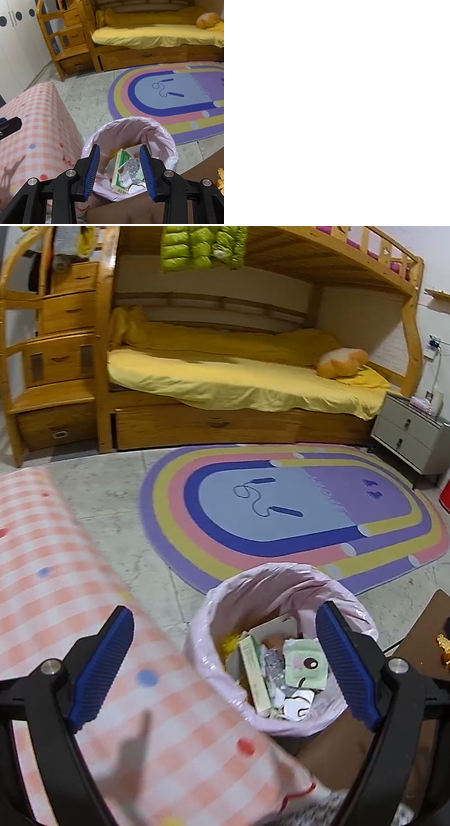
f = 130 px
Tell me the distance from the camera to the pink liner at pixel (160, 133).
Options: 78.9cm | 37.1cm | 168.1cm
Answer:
37.1cm
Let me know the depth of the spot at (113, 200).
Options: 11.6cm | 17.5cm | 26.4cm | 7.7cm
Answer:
26.4cm
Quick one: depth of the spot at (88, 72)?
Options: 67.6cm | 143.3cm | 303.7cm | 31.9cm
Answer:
143.3cm
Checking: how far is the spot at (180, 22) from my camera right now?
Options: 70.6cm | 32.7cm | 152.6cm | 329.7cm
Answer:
152.6cm
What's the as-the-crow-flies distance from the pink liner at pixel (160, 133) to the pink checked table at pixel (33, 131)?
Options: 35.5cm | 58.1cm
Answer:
35.5cm
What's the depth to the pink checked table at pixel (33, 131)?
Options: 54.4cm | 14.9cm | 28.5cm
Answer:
28.5cm
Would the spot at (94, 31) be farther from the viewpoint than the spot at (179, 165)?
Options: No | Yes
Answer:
Yes
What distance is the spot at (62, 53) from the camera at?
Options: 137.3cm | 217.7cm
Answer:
137.3cm
